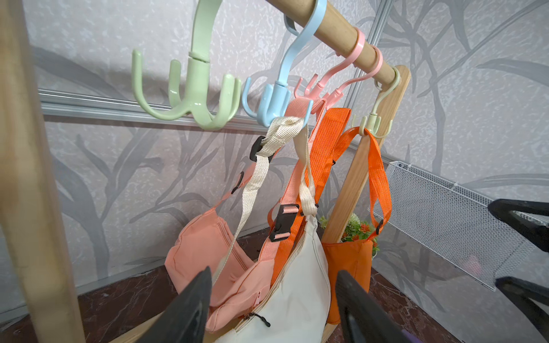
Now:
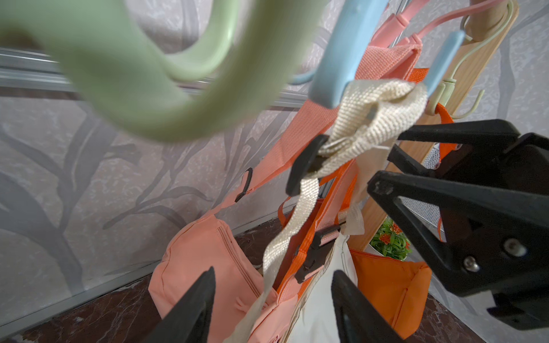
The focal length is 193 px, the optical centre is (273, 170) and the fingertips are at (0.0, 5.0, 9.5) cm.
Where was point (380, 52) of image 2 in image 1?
[302, 101]
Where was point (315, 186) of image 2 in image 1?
[266, 161]
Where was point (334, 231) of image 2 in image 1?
[294, 206]
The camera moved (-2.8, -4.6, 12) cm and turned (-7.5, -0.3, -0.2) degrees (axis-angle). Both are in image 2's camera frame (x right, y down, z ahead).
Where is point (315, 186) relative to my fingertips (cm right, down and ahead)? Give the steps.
In image 1: (266, 161)
Lens distortion: small
With the camera's turn undone = (266, 161) rotated by (7.5, 0.3, 0.2) degrees = (267, 135)
Disparity in y = 135 - 186 = -51 px
Pixels from centre = 135 - 170 = -35 px
Depth = (focal length · move down - pixels from centre · move ahead) / disparity = (193 · (-4.6) - (-35) · 12) / (-51) = (-887.8 - (-420)) / (-51) = -467.8 / (-51) = 9.2 cm
Right of the camera = (x - centre x) · depth / focal length = (315 - 273) · 9.2 / 193 = 2.0 cm
Down from the camera = (y - centre y) · depth / focal length = (186 - 170) · 9.2 / 193 = 0.8 cm
From the fingertips = (right, down, depth) - fingertips = (2.0, 0.8, 9.2) - (0.0, 5.0, 9.5) = (2.0, -4.2, -0.3) cm
Between the fingers? no
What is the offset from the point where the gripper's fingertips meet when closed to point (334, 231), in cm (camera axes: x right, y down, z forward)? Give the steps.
In image 1: (294, 206)
Lens distortion: small
With the camera's turn undone = (294, 206) rotated by (7.5, 0.3, 0.2) degrees = (295, 180)
Disparity in y = 180 - 231 = -51 px
Pixels from centre = 180 - 170 = 10 px
Depth = (focal length · move down - pixels from centre · move ahead) / disparity = (193 · (-4.6) - 10 · 12) / (-51) = (-887.8 - 120) / (-51) = -1007.8 / (-51) = 19.8 cm
Right of the camera ≈ 6.3 cm
Down from the camera ≈ 5.9 cm
From the fingertips = (right, down, depth) - fingertips = (6.3, 5.9, 19.8) - (0.0, 5.0, 9.5) = (6.3, 0.9, 10.3) cm
Between the fingers? no
